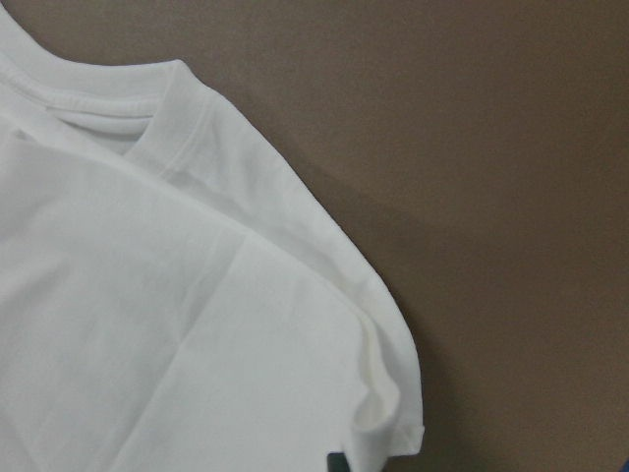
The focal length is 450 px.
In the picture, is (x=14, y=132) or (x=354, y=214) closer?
(x=354, y=214)

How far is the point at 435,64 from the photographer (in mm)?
204

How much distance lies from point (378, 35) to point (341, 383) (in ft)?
0.512

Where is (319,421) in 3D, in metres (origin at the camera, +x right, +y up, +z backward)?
(0.002, -0.081, -0.197)

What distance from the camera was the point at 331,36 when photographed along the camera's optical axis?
0.704 feet

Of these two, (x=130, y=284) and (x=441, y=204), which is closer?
(x=441, y=204)

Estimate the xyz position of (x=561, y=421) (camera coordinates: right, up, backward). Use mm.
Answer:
(100, -76, -184)

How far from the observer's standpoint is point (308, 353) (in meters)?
0.202

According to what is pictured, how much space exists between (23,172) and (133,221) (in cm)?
7.0

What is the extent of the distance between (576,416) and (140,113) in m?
0.241

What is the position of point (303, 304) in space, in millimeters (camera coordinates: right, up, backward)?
(-6, -31, -204)

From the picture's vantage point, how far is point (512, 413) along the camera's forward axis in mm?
188

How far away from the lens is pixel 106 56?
0.238m

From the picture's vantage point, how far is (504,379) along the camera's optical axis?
189mm

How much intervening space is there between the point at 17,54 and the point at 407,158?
0.720 ft

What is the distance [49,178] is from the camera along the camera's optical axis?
0.235 meters

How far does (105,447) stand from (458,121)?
0.227 m

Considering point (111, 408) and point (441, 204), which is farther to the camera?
point (111, 408)

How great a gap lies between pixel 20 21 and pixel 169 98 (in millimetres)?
108

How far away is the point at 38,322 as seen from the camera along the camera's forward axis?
232 mm

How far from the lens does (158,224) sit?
8.75 inches
